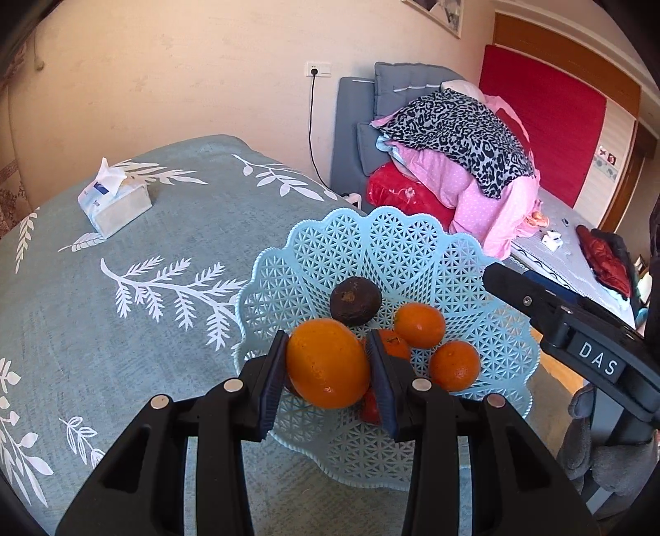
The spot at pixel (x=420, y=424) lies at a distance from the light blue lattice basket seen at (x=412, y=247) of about 19 cm.
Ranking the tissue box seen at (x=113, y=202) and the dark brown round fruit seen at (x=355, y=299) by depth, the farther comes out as the tissue box.
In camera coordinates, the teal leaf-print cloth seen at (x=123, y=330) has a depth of 17 cm.
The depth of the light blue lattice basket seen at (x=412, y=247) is 23 cm.
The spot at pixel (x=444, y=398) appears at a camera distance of 7 cm.
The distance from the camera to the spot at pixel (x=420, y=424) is 6 cm.
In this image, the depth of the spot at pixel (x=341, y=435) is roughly 13 cm.
